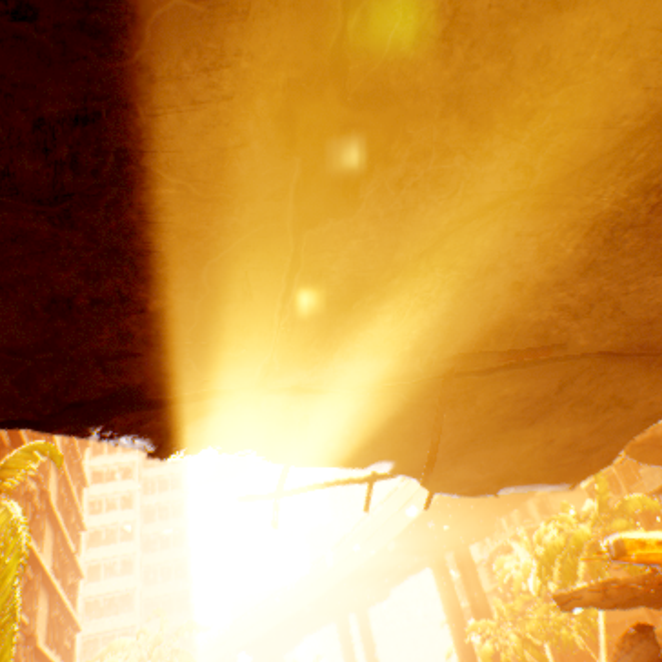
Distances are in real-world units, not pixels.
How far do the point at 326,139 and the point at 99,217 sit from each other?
544 mm

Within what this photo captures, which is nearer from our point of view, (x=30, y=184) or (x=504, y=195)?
(x=30, y=184)

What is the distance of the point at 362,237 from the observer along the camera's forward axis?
1.50 metres

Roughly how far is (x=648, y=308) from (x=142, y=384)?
1.81 m

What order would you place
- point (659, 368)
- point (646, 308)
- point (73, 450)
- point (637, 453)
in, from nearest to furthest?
point (646, 308) < point (659, 368) < point (637, 453) < point (73, 450)

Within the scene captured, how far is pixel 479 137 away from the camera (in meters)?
1.30

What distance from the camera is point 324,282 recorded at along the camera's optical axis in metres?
1.64

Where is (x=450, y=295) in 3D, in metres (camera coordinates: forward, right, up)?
(1.84, 0.37, 0.12)

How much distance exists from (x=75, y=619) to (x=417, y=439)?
4299 centimetres

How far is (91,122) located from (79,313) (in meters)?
0.69

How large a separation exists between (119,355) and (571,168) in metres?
1.39

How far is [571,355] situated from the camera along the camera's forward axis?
99.9 inches

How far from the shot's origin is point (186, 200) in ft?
4.20

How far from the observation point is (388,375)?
85.5 inches

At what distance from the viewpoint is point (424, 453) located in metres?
2.99

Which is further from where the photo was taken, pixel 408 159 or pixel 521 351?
pixel 521 351

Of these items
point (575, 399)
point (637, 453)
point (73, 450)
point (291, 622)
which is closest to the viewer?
point (575, 399)

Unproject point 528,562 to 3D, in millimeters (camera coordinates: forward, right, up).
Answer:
(56066, 17565, -19962)

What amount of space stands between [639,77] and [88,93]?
1.15 meters

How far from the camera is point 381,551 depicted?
62.1 m

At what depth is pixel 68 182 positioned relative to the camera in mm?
1156

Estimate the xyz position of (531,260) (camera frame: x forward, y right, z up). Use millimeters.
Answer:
(1798, 624, 229)
